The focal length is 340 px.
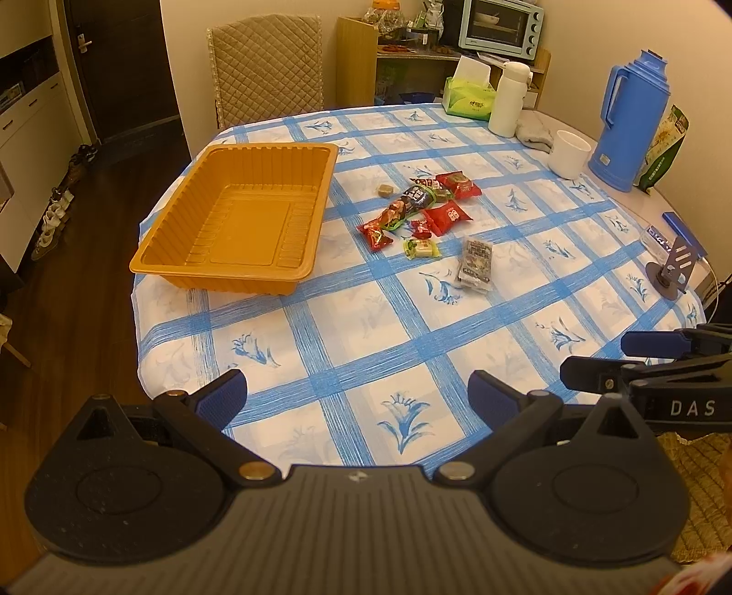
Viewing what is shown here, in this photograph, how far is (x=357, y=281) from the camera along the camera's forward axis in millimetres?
395

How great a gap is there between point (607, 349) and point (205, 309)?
49.2cm

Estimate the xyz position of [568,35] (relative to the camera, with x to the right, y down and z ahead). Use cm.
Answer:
(91.7, -110.0, 94.6)

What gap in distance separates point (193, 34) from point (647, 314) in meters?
1.622

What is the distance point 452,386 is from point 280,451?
17.5 cm

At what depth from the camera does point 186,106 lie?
119.2 centimetres

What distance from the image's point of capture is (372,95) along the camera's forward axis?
1.093m

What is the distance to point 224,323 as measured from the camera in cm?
35.2

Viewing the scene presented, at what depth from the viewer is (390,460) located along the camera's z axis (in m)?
0.272

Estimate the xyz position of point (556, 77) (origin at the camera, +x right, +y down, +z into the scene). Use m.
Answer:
(0.908, -0.970, 1.133)

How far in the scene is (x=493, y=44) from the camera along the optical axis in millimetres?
1101

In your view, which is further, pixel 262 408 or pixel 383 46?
pixel 383 46

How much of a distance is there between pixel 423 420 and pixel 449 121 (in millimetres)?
673

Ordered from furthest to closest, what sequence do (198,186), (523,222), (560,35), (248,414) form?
(560,35), (523,222), (198,186), (248,414)

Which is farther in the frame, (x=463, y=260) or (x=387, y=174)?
(x=387, y=174)

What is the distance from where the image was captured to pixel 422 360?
0.335 metres

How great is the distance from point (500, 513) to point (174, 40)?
156.7 centimetres

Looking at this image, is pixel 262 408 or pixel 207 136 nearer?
pixel 262 408

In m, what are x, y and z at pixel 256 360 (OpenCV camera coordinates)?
(-0.102, 0.071, 0.327)

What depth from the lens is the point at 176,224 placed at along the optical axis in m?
0.389

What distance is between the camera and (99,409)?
0.228 feet

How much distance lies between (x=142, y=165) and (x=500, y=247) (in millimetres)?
2428

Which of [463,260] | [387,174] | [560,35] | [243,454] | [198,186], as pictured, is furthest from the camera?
[560,35]
